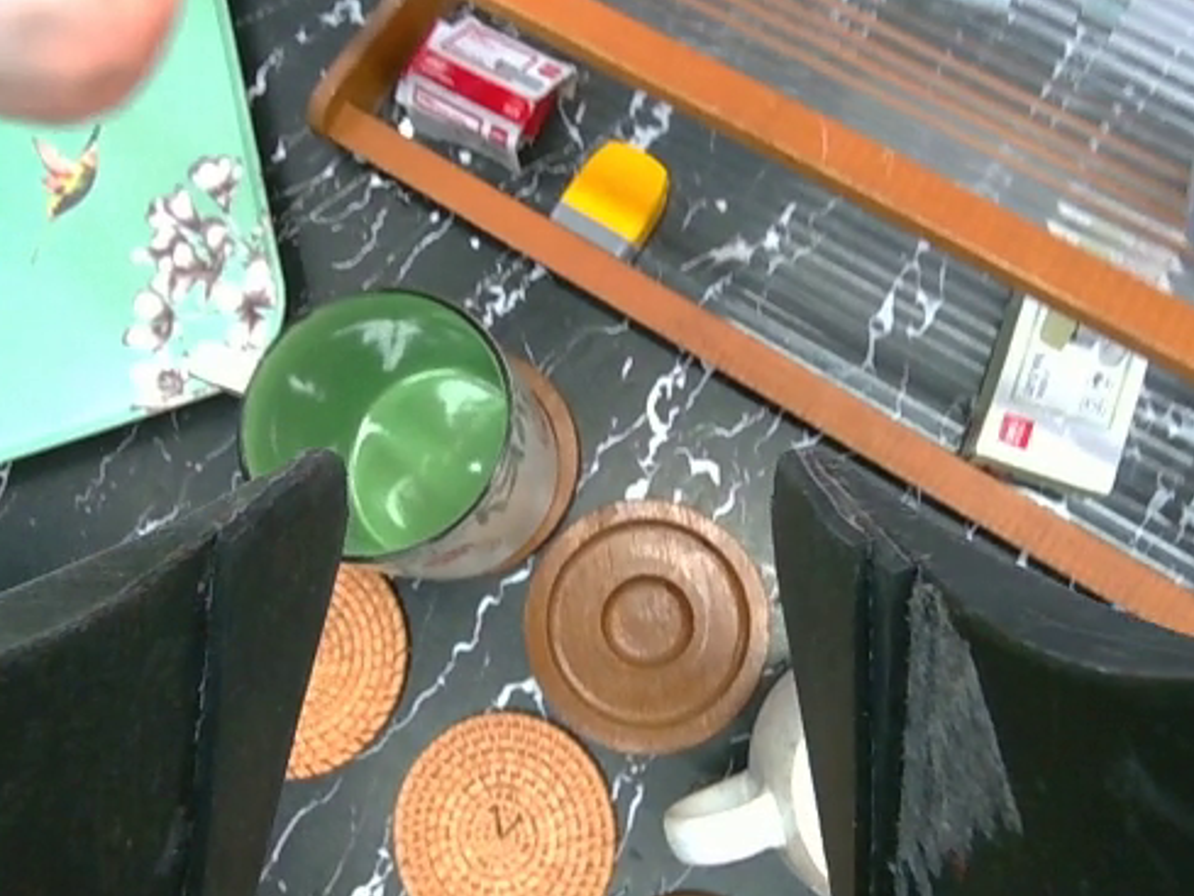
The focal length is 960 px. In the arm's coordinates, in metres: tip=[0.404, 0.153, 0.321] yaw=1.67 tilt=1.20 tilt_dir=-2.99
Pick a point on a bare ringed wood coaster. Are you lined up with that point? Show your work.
Bare ringed wood coaster: pixel (648, 611)
Spot straight below the gripper: (657, 597)
Error right in the image ≈ -0.005 m
Error up in the image ≈ -0.007 m
Image right, in the arm's axes = (cos(yaw), sin(yaw)) = (cos(1.67), sin(1.67)) = (-0.099, 0.995)
Image up, in the arm's axes = (-sin(yaw), cos(yaw)) = (-0.995, -0.099)
Move = error right * image right + error up * image up = -0.005 * (-0.099, 0.995) + (-0.007) * (-0.995, -0.099) = (0.007, -0.004) m
New position = tip + move = (0.404, 0.153) + (0.007, -0.004) = (0.411, 0.149) m
Distance to move = sqrt(0.007^2 + (-0.004)^2) = 0.008 m
Lined up (within 0.02 m)? 0.008 < 0.02, so yes
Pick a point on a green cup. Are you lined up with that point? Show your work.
Green cup: pixel (389, 379)
Spot straight below the gripper: (657, 597)
Error right in the image ≈ -0.119 m
Error up in the image ≈ 0.095 m
Image right, in the arm's axes = (cos(yaw), sin(yaw)) = (cos(1.67), sin(1.67)) = (-0.099, 0.995)
Image up, in the arm's axes = (-sin(yaw), cos(yaw)) = (-0.995, -0.099)
Move = error right * image right + error up * image up = -0.119 * (-0.099, 0.995) + 0.095 * (-0.995, -0.099) = (-0.083, -0.128) m
New position = tip + move = (0.404, 0.153) + (-0.083, -0.128) = (0.321, 0.025) m
Distance to move = sqrt((-0.083)^2 + (-0.128)^2) = 0.153 m
Lined up (within 0.02 m)? 0.153 >= 0.02, so no
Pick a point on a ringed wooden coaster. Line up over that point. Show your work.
Ringed wooden coaster: pixel (506, 831)
Spot straight below the gripper: (657, 597)
Error right in the image ≈ -0.067 m
Error up in the image ≈ -0.098 m
Image right, in the arm's axes = (cos(yaw), sin(yaw)) = (cos(1.67), sin(1.67)) = (-0.099, 0.995)
Image up, in the arm's axes = (-sin(yaw), cos(yaw)) = (-0.995, -0.099)
Move = error right * image right + error up * image up = -0.067 * (-0.099, 0.995) + (-0.098) * (-0.995, -0.099) = (0.104, -0.057) m
New position = tip + move = (0.404, 0.153) + (0.104, -0.057) = (0.508, 0.096) m
Distance to move = sqrt(0.104^2 + (-0.057)^2) = 0.119 m
Already lined up (within 0.02 m)? 0.119 >= 0.02, so no
